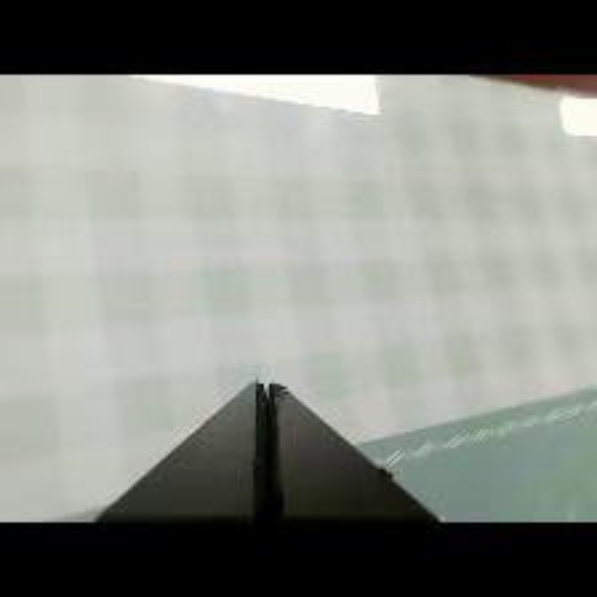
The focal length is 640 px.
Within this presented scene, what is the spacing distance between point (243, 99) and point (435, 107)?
0.22 meters

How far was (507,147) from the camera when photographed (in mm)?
686

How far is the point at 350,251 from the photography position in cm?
55.4

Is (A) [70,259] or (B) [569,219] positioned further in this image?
(B) [569,219]

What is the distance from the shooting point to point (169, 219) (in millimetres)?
477

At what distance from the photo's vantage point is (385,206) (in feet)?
1.92

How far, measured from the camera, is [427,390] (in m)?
0.56

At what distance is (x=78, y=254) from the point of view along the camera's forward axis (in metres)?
0.44

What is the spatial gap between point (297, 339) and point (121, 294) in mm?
144

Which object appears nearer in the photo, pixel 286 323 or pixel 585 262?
pixel 286 323

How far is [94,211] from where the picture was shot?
0.45 m

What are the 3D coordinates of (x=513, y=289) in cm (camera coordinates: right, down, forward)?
(23.5, -2.0, 64.1)

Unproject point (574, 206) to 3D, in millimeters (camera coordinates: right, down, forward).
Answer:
(334, -116, 722)

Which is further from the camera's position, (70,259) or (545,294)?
(545,294)

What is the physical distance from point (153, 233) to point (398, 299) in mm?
227

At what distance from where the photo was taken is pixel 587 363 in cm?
67.0

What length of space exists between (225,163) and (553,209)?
393mm

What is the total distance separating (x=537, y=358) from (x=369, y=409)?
0.701 ft

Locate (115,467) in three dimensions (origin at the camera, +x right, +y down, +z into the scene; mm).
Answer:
(-107, 105, 423)

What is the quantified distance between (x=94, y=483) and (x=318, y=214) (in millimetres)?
280

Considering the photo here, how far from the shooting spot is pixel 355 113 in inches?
23.27
